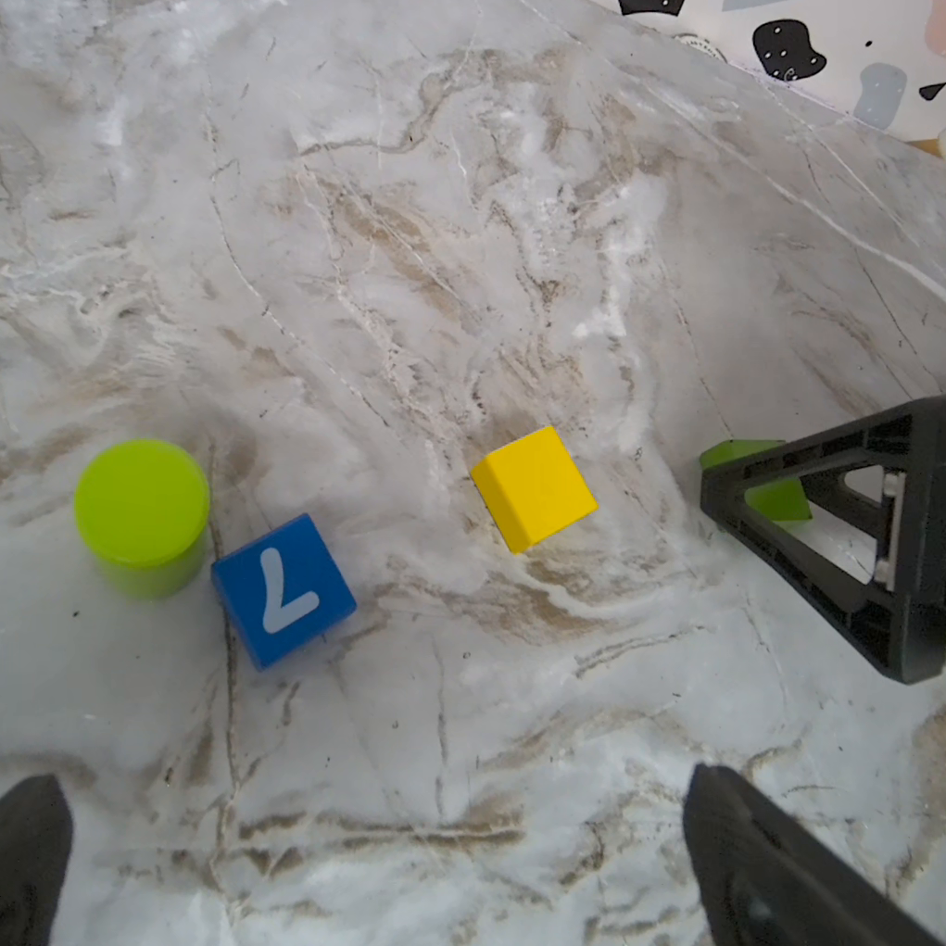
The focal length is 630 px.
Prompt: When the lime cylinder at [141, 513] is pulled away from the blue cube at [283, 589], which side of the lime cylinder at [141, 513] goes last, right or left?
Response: Right.

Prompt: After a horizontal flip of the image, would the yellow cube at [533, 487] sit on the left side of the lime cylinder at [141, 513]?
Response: Yes.

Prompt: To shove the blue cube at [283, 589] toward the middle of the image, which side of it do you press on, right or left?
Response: Left.

